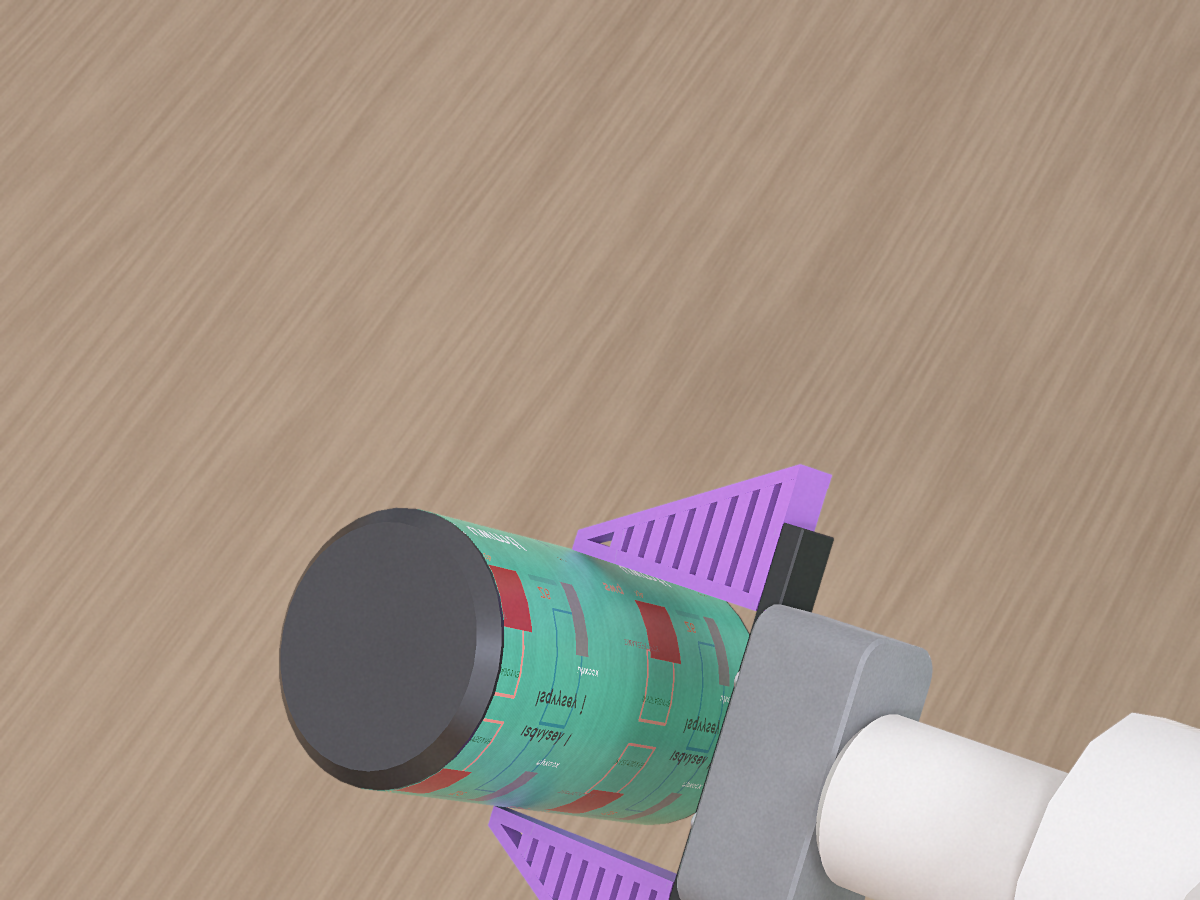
Input: Could you figure out which of the point at (650, 304) and the can @ (505, 671) is farther away?
A) the point at (650, 304)
B) the can @ (505, 671)
Output: A
Input: How far do you reckon the can @ (505, 671) is from the point at (1141, 677)?
A) 2.4 feet
B) 1.2 feet
C) 4.8 feet
D) 9.7 feet
Output: C
Input: How far from the point at (633, 690) is the point at (722, 897)?
Output: 0.2 feet
Input: For this image, determine the depth of the point at (1167, 548).
A) 10.1 feet
B) 7.0 feet
Output: B
Input: Pick the nearer of the point at (722, 897) and the point at (534, 3).
A) the point at (534, 3)
B) the point at (722, 897)
Output: B
